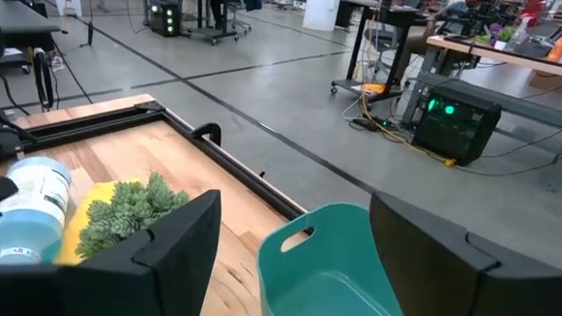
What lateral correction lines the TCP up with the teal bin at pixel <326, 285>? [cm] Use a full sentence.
I need to move sideways to line up with the teal bin at pixel <326, 285>, and the move is 7.4 centimetres to the right.
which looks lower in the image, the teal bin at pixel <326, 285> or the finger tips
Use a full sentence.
The teal bin at pixel <326, 285> is lower in the image.
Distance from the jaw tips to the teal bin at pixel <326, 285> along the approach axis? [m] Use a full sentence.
Looking down the gripper's axis, the fingertips are behind the teal bin at pixel <326, 285> by 0.257 metres.
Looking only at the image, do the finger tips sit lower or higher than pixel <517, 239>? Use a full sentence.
In the image, the finger tips appear higher than pixel <517, 239>.
